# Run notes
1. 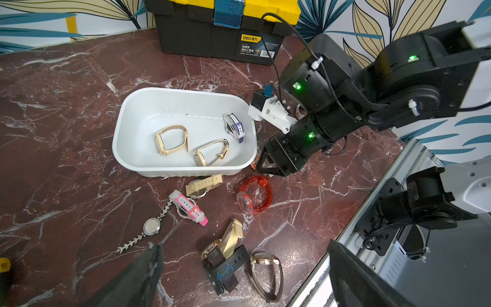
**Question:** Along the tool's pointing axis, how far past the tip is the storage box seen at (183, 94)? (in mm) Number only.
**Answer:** 305

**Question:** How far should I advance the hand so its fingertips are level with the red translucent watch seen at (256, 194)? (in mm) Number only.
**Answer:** 226

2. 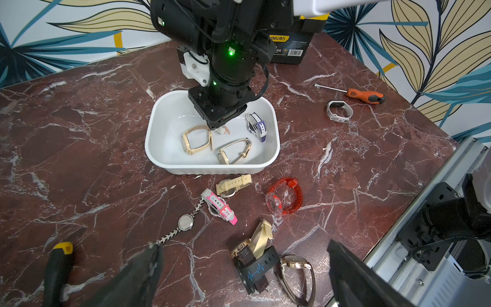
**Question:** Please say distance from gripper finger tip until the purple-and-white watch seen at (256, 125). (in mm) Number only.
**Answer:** 320

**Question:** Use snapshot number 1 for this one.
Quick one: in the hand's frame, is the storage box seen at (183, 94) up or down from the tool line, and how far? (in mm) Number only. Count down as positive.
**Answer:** -29

